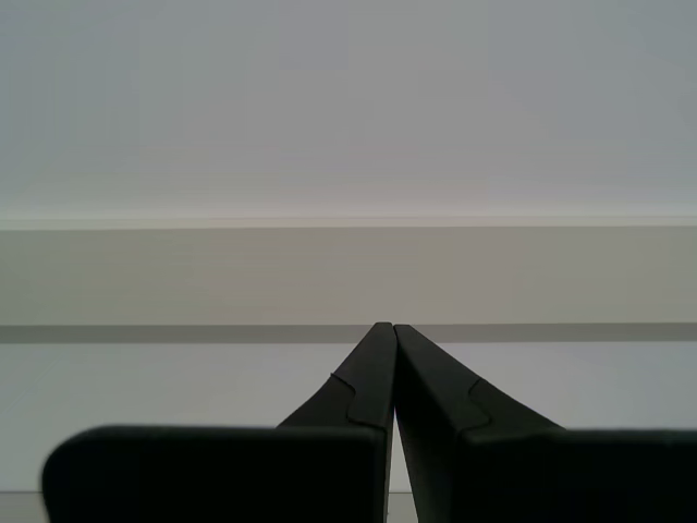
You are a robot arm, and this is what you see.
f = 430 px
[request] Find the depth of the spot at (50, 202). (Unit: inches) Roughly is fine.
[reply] around 14 in
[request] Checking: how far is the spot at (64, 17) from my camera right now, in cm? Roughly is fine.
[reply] around 31 cm
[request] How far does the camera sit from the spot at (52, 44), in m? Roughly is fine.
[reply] around 0.31 m
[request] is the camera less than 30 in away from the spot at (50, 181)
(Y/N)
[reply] Y
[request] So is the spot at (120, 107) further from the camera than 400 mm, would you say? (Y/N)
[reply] N
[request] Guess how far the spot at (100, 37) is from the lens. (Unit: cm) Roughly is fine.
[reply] around 31 cm
